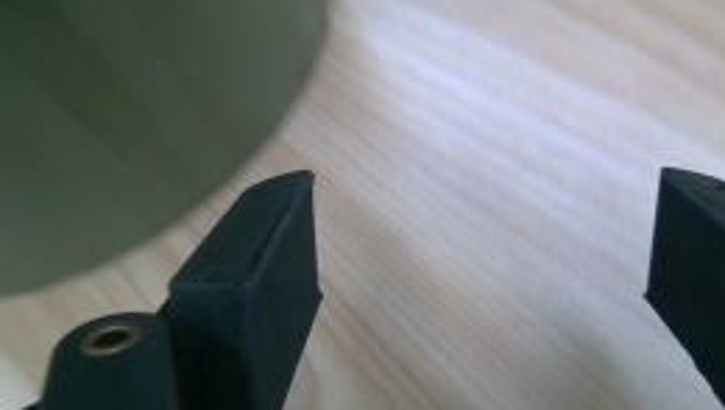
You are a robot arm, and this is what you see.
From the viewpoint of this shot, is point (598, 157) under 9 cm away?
no
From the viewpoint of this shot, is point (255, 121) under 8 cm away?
no
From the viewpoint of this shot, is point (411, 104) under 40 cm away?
yes
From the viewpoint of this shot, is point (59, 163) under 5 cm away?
no
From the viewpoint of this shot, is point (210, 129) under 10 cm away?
no
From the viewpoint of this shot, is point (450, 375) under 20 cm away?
yes
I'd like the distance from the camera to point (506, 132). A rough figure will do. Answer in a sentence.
It's about 14 cm away.
